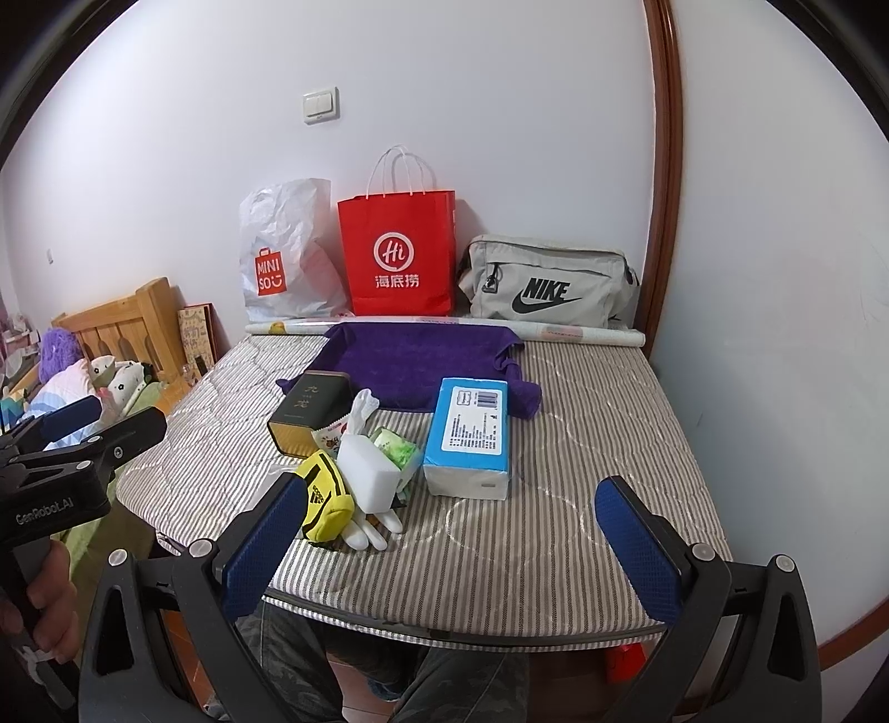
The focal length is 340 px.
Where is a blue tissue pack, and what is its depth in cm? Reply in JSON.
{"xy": [467, 445], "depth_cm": 36.7}
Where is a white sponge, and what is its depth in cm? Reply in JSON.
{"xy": [371, 475], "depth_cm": 30.9}
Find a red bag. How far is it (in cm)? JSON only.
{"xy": [399, 244], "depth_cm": 65.9}
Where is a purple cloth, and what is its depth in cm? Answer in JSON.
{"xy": [403, 362], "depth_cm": 60.6}
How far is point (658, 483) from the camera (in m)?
0.377
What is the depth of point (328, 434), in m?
0.398
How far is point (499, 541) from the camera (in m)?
0.334
